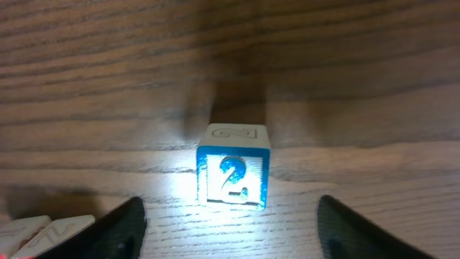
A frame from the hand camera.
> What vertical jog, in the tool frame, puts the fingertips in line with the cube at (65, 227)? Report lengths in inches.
1.6 down
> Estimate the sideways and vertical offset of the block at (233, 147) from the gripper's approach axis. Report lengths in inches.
0.1 right / 1.0 up
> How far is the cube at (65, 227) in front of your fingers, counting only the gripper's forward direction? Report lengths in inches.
1.1
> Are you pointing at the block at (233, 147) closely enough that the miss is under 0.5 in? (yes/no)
no
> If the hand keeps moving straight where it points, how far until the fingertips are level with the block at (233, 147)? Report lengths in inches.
0.3
